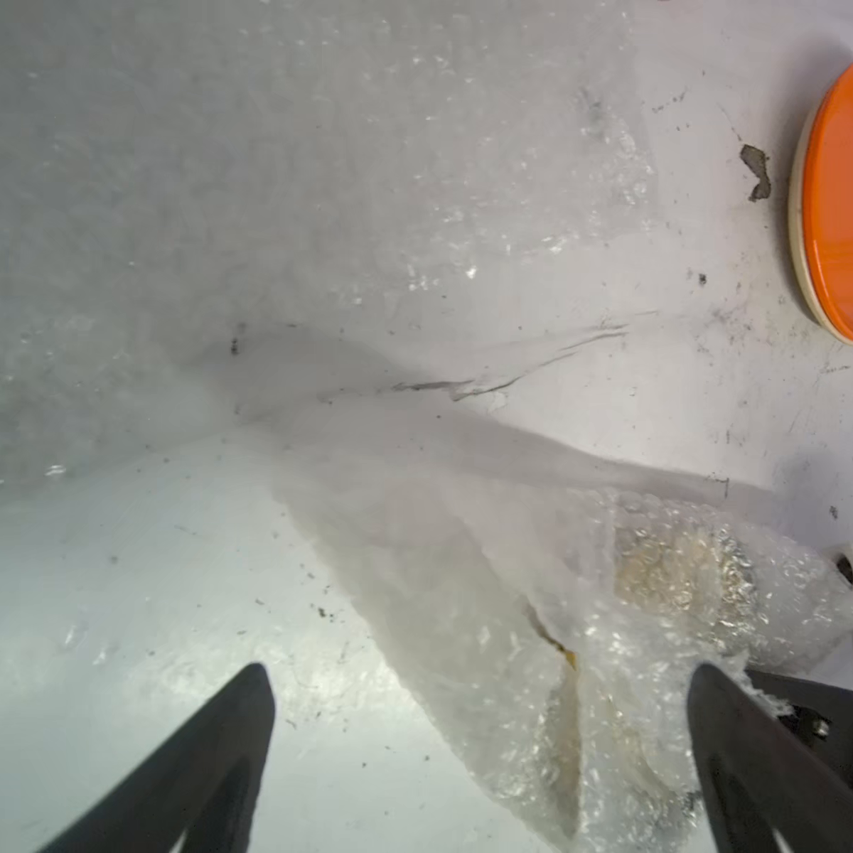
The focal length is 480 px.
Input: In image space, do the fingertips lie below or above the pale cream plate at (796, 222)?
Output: below
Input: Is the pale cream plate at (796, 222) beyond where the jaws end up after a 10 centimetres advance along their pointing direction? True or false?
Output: true
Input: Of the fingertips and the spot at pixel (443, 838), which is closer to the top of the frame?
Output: the fingertips
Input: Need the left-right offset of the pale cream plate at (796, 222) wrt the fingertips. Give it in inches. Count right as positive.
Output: 7
